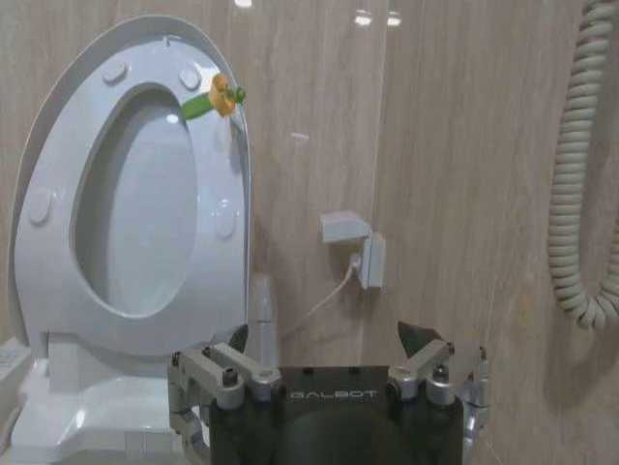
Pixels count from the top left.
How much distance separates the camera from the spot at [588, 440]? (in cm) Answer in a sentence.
Seen from the camera, the spot at [588, 440] lies at a depth of 24.4 centimeters.
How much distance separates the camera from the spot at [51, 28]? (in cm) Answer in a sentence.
In this image, the depth of the spot at [51, 28] is roughly 82.8 centimeters.
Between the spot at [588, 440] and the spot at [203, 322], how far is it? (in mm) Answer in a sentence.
From the spot at [203, 322] to the spot at [588, 440] it is 504 millimeters.
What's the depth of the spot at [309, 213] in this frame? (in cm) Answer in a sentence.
Looking through the camera, the spot at [309, 213] is about 98.8 centimeters away.
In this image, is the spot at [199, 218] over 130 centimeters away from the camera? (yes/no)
No.
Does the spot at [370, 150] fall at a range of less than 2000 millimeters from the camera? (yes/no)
Yes.
